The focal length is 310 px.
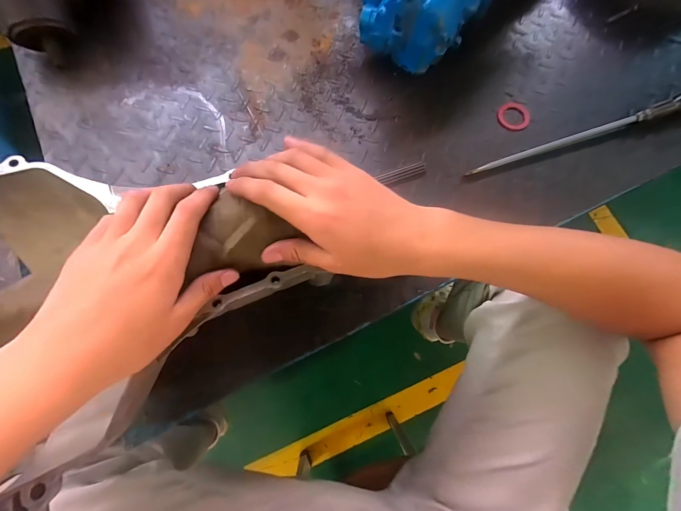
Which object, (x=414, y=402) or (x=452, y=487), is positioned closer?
(x=452, y=487)

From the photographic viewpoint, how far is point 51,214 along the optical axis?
0.314 m

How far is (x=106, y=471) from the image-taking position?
346 mm

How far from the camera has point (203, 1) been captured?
19.87 inches

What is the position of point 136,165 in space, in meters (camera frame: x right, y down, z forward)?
(-0.279, -0.123, 0.420)

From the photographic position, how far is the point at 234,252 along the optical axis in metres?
0.252

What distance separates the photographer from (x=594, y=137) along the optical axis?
0.439 m

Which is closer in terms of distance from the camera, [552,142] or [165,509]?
[165,509]

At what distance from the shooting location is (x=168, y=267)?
21.5 centimetres

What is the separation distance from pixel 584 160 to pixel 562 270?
0.277 m

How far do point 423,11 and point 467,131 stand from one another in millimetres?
160

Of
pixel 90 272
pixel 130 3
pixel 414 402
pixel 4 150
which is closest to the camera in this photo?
pixel 90 272

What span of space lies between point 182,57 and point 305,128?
0.754ft

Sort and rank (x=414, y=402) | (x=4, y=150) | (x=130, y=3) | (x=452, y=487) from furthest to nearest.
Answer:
(x=414, y=402)
(x=130, y=3)
(x=4, y=150)
(x=452, y=487)

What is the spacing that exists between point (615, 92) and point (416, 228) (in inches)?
18.54

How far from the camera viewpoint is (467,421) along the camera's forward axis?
1.269 ft

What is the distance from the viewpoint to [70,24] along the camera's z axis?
1.387ft

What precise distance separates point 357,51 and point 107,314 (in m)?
0.495

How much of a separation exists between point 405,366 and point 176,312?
0.941 metres

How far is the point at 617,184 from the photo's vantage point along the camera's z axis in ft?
1.409

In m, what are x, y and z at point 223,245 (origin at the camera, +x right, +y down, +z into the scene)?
(-0.095, -0.008, 0.249)

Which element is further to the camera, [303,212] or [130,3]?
[130,3]

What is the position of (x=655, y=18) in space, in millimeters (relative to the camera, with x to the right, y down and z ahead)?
(466, -351, 455)
